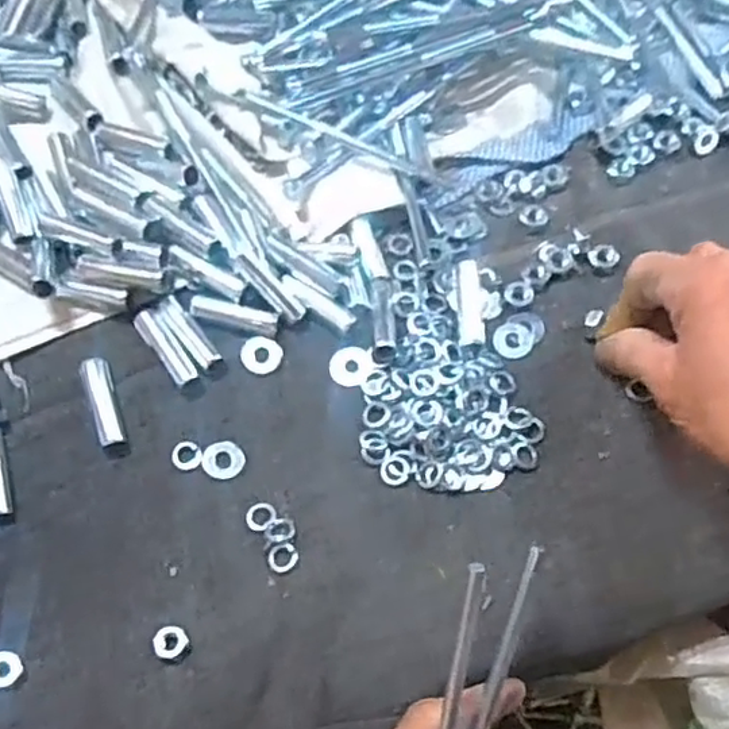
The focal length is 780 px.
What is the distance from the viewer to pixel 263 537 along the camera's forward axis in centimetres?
33.8

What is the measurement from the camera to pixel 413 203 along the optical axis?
413mm

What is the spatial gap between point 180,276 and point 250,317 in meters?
0.04

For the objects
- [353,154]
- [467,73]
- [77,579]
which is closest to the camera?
[77,579]

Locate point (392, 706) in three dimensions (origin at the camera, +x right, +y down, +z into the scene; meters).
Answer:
(0.011, 0.138, 0.301)

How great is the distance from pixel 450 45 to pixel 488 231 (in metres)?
0.12

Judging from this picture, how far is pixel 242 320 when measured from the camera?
385mm

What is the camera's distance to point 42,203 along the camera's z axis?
1.323 feet

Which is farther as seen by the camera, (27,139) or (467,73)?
(467,73)

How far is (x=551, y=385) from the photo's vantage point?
1.262ft

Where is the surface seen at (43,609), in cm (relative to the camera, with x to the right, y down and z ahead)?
(-13.9, 10.6, 32.2)

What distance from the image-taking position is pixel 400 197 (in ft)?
1.37

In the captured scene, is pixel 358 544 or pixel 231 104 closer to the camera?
pixel 358 544

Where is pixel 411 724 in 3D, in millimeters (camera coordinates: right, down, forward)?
(18, 136, 283)

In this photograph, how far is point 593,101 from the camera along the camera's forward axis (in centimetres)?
46.6

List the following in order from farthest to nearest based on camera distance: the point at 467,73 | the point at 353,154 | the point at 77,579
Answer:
the point at 467,73, the point at 353,154, the point at 77,579

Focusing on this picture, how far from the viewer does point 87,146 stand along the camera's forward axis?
0.42 meters

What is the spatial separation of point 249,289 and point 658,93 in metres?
0.26

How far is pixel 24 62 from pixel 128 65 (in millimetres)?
58

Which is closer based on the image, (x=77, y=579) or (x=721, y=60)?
(x=77, y=579)

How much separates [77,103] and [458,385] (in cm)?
26.1

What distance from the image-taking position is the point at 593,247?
1.364 ft

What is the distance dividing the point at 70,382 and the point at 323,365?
0.395ft
